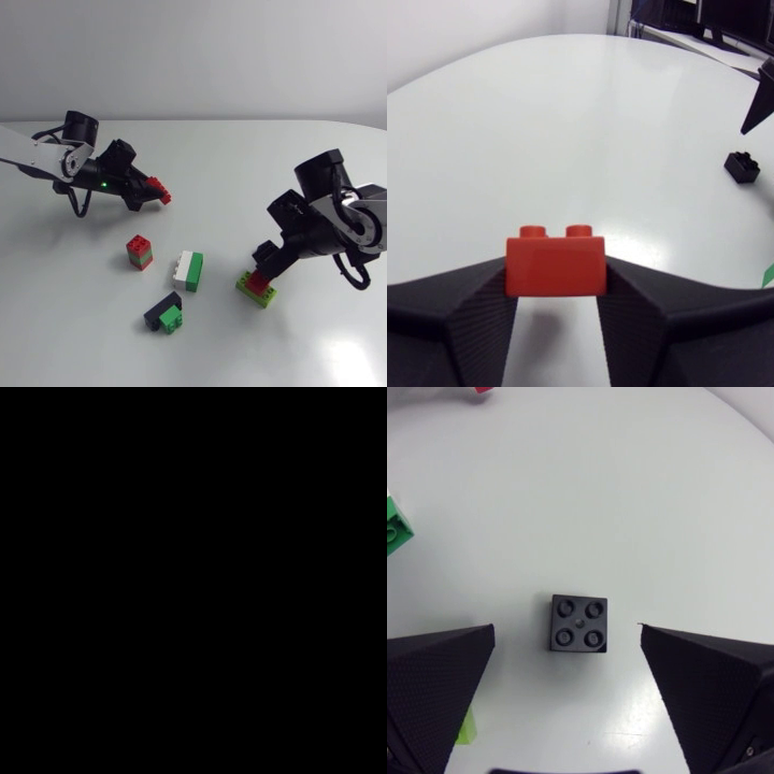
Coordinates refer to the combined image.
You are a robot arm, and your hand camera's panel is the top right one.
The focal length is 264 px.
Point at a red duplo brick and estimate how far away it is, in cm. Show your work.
Location: (556, 263)
Edge pixels: (504, 260), (605, 260)
Apparent span = 605 - 504 = 101 px
Physical span ≈ 3.4 cm
Depth = focal length · physical span / apparent span = 264 · 3.4 / 101 = 8.9 cm
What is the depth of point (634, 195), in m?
0.220
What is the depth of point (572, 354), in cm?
12.7
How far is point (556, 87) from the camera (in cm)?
38.1
